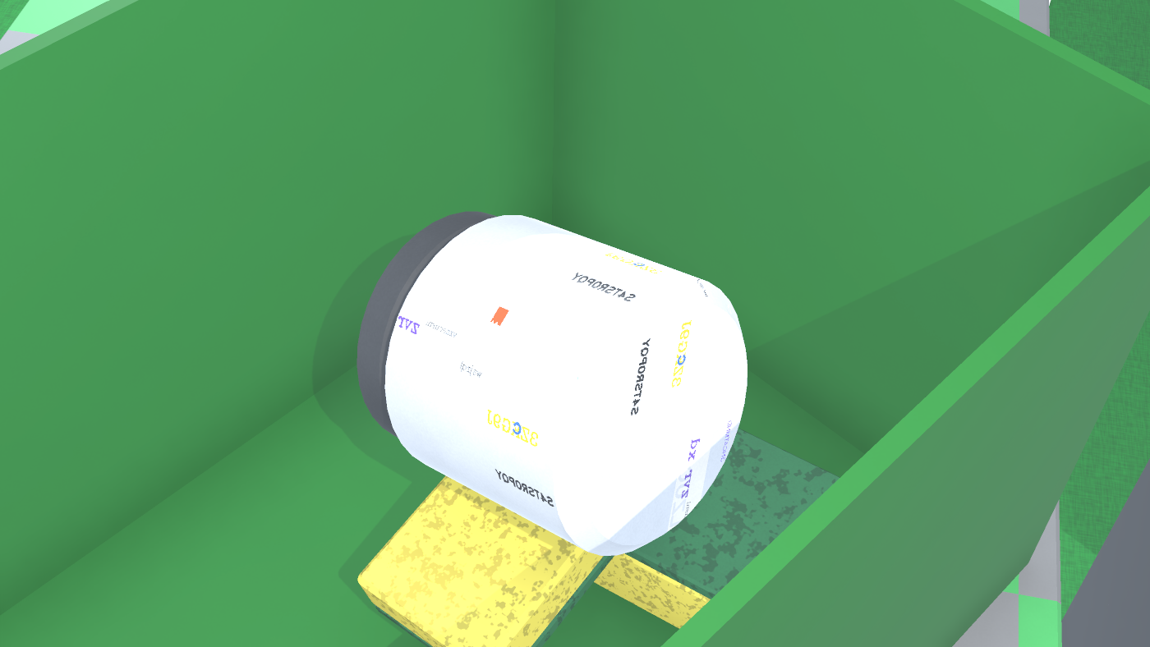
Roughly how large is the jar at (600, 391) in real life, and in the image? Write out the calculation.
Physical size ≈ 12.4 cm
Edges: (382, 274), (725, 458)
Size in the image = √((725 − 382)² + (458 − 274)²) = 389 px
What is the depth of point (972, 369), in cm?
34.5
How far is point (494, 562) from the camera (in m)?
0.49
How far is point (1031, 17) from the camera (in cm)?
79.2
